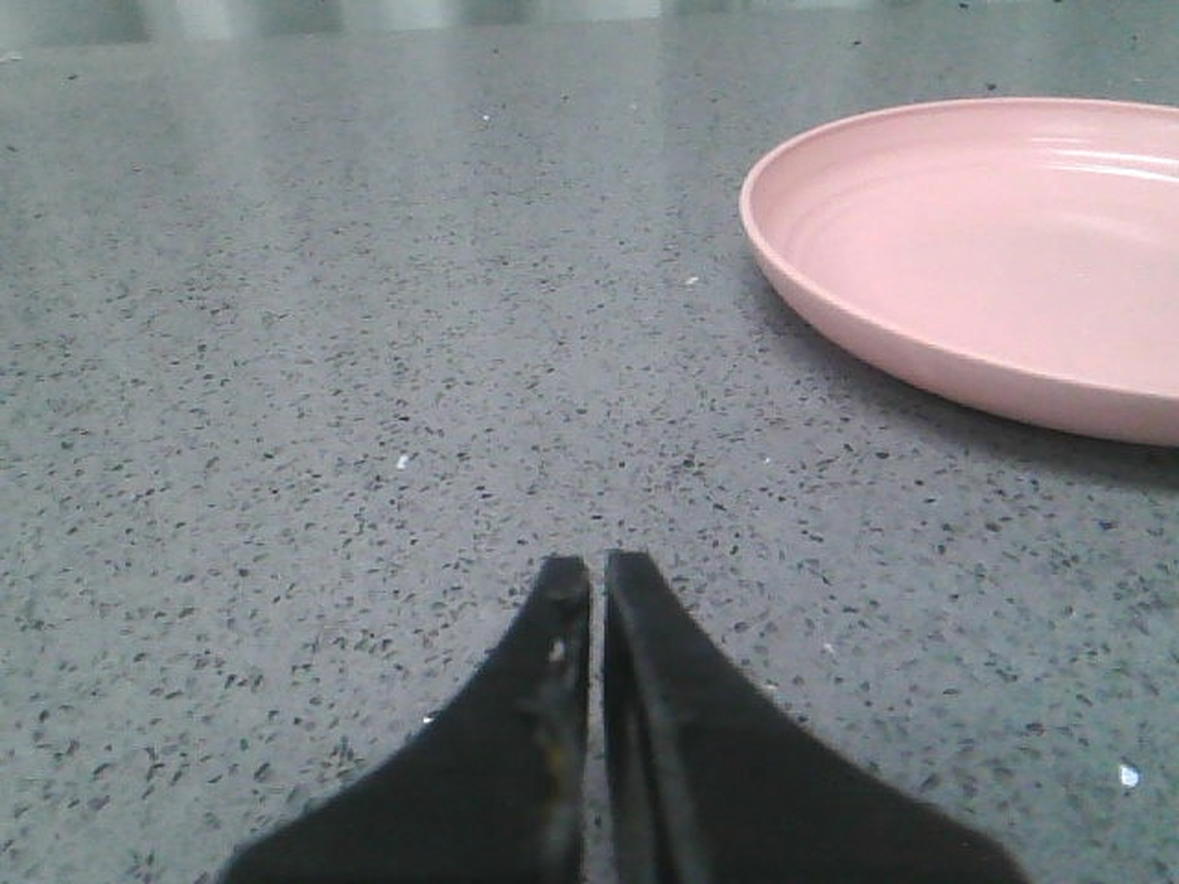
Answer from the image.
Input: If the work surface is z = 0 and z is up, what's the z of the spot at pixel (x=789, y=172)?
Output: Approx. 26 millimetres
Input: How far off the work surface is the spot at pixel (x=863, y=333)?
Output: Approx. 20 millimetres
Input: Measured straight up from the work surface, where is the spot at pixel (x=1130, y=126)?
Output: Approx. 28 millimetres
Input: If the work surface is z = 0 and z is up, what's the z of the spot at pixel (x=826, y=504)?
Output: Approx. 0 millimetres
